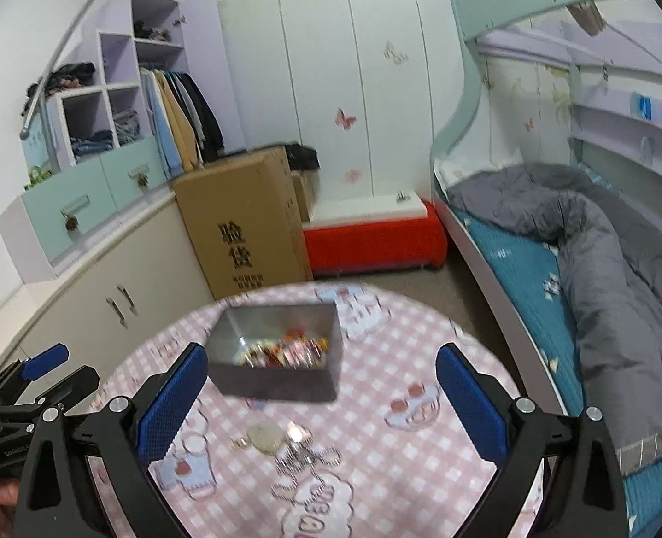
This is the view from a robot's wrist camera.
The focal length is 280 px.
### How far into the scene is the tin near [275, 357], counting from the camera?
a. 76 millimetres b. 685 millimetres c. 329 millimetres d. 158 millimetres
c. 329 millimetres

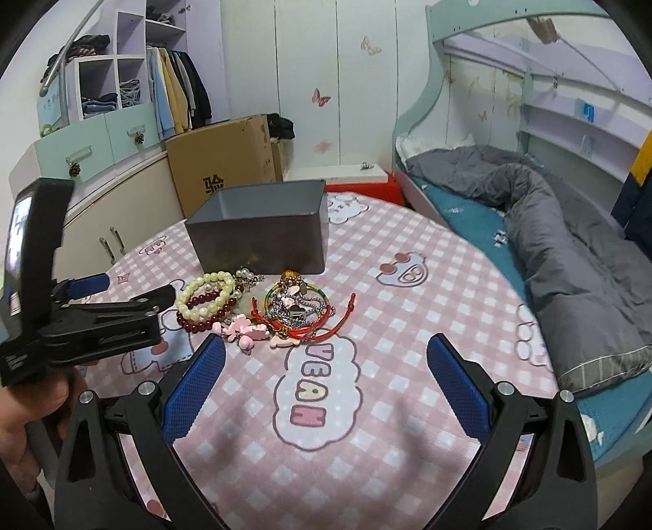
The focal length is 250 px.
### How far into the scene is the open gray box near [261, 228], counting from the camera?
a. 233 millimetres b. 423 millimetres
a. 233 millimetres

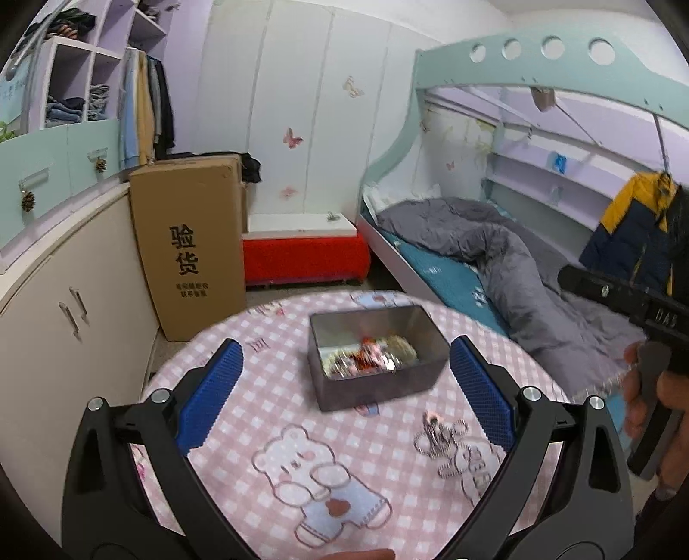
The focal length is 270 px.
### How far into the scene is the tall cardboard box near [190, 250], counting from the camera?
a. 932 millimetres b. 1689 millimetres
a. 932 millimetres

